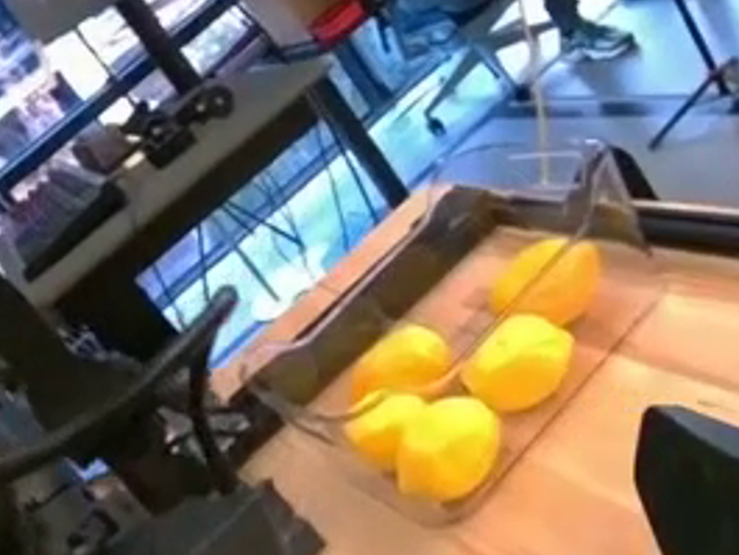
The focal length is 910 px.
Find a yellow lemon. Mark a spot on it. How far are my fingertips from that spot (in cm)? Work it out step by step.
Where the fingertips would meet: at (334, 445), depth ≈ 10.9 cm
Yellow lemon: at (517, 372), depth ≈ 55.5 cm
Forward = object depth − fingertip depth = 55.5 − 10.9 = 44.6 cm
Right of the fingertips ≈ 15.6 cm
Down from the fingertips ≈ 3.1 cm
Distance = √(forward² + right² + down²) = √(44.6² + 15.6² + 3.1²) = 47.4 cm
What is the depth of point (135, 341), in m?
1.050
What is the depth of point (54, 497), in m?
0.306
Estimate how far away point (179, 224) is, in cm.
104.3
